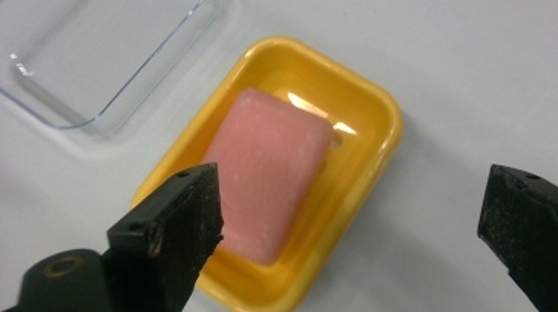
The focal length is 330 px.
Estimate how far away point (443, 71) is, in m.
0.215
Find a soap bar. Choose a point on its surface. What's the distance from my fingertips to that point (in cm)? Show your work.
Where the fingertips would meet: pixel (343, 187), depth ~ 11.2 cm
Soap bar: pixel (269, 149), depth ~ 15.8 cm
Forward = object depth - fingertip depth = 15.8 - 11.2 = 4.6 cm
Right of the fingertips ~ -3.1 cm
Down from the fingertips ~ -1.5 cm
Total distance = sqrt(forward**2 + right**2 + down**2) = sqrt(4.6**2 + (-3.1)**2 + (-1.5)**2) = 5.7 cm
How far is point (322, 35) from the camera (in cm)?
21.9
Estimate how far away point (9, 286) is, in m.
0.182
